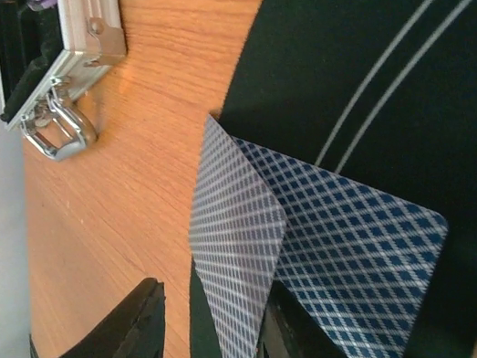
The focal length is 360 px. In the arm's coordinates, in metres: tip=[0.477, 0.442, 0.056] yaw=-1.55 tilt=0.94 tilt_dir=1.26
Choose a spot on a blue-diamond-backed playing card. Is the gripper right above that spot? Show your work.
Blue-diamond-backed playing card: pixel (355, 254)
Going straight down, the gripper lands at: (288, 270)
Offset right in the image ≈ 0.022 m
Offset up in the image ≈ 0.013 m
Image right, in the arm's axes = (cos(yaw), sin(yaw)) = (cos(-1.55), sin(-1.55)) = (0.021, -1.000)
Image up, in the arm's axes = (-sin(yaw), cos(yaw)) = (1.000, 0.021)
Move = offset right × image right + offset up × image up = 0.022 × (0.021, -1.000) + 0.013 × (1.000, 0.021) = (0.013, -0.022) m
New position = tip + move = (0.477, 0.442) + (0.013, -0.022) = (0.490, 0.420) m
Length of the move = √(0.013² + (-0.022)²) = 0.026 m
Lined up (within 0.02 m)? 0.026 ≥ 0.02, so no
